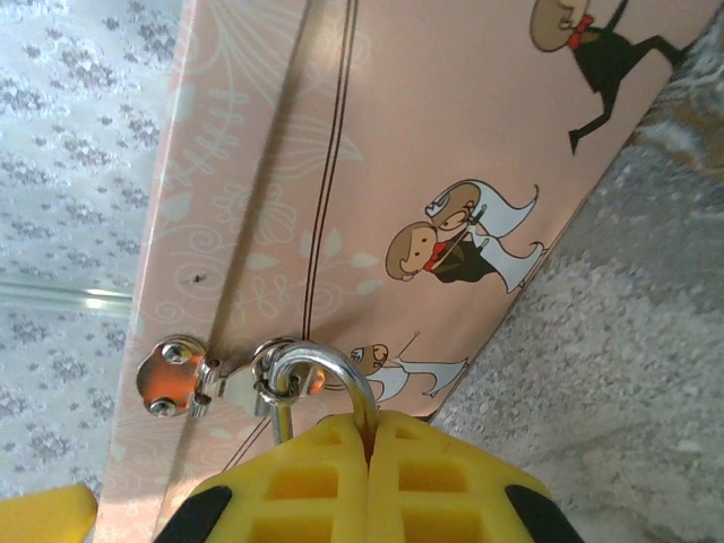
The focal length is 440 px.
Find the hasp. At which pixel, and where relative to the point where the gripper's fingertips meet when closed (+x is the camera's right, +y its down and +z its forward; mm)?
(171,379), offset (-38, -15, -9)

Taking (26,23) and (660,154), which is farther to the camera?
(26,23)

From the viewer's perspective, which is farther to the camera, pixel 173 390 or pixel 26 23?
pixel 26 23

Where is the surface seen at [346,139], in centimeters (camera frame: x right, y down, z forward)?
(-0.3, -2.2, 7.3)

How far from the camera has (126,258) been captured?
2.295 ft

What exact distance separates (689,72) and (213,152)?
0.088m

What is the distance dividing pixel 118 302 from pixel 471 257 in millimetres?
806

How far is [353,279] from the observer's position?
9.0cm

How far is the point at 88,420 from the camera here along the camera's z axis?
66.3 centimetres

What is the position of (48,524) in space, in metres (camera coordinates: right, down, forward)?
(-0.099, 0.079, 0.137)

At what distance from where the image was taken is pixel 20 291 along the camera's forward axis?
70.2cm

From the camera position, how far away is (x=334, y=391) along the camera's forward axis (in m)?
0.110

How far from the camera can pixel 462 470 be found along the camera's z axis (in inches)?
2.73

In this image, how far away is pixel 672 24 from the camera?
80 millimetres

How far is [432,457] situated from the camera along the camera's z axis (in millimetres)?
72

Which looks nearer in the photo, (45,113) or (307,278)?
(307,278)

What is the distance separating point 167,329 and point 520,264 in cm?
7.7

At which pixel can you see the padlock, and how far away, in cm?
(339, 360), 8.4 cm

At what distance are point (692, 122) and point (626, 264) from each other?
2.8 cm
